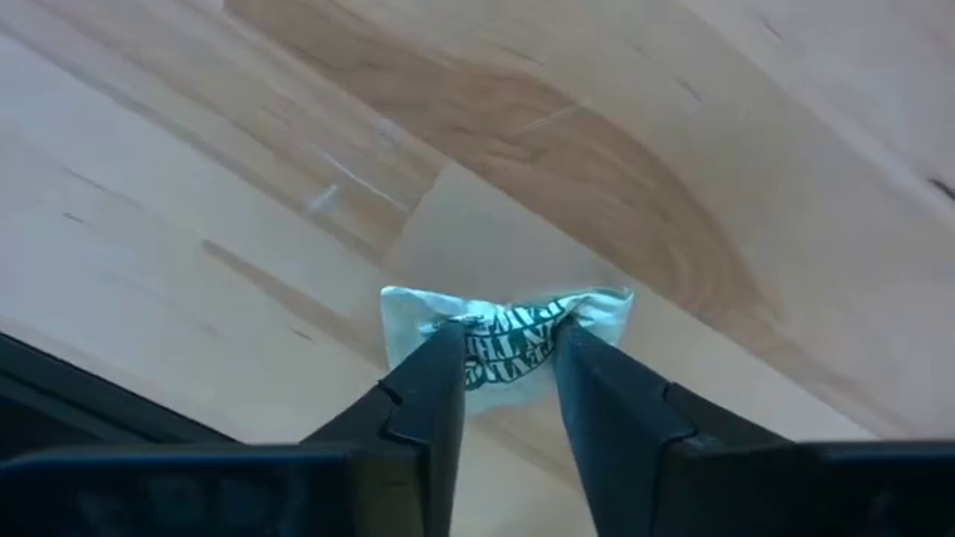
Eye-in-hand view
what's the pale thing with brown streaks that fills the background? it's a wooden surface.
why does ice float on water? ice floats because it's less dense than liquid water.
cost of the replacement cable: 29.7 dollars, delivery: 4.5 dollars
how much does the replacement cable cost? 29.7 dollars
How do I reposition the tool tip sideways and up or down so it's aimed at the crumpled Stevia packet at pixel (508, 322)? left by 0.1 inches; up by 0.3 inches
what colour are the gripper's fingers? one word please black
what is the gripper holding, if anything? a small crumpled packet
